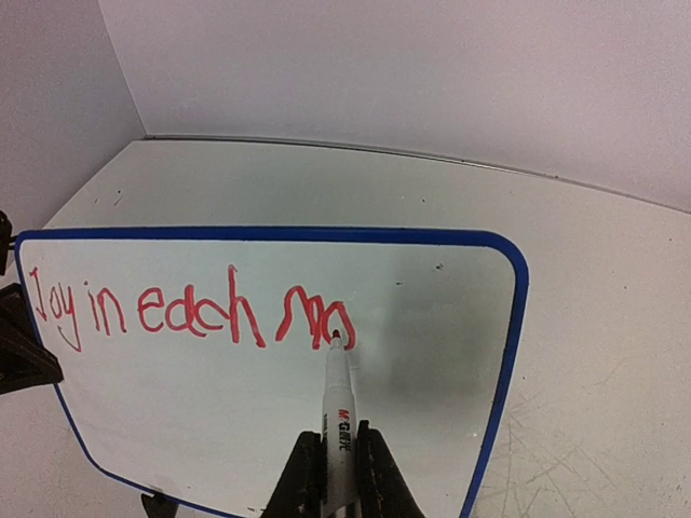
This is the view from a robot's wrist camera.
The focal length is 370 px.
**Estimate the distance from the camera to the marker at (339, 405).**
99mm

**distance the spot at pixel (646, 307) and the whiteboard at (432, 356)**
337mm

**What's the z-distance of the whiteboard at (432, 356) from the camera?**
153mm

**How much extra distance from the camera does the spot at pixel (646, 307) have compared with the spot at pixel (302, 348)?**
147mm

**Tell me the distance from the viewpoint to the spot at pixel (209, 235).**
156mm

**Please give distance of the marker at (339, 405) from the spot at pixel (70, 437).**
362mm

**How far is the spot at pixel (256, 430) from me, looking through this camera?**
185mm

